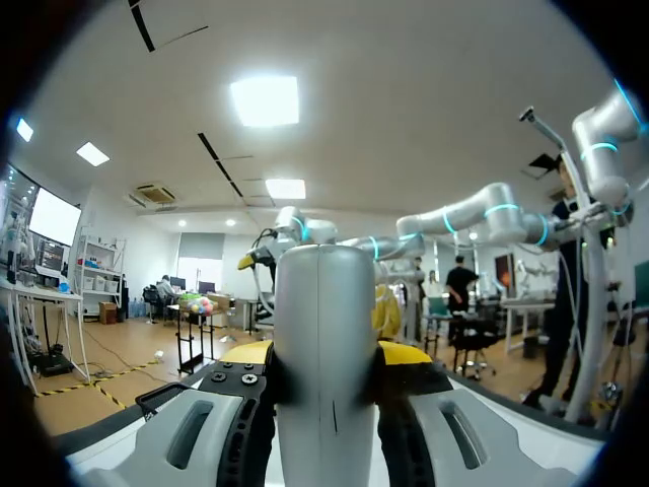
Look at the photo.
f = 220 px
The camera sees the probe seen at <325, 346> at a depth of 0.08 m.
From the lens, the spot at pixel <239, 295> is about 4.59 m away.
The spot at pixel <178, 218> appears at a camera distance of 4.04 m.
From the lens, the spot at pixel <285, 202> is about 3.84 m away.
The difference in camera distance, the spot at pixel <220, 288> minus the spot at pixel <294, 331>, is 4.50 m.
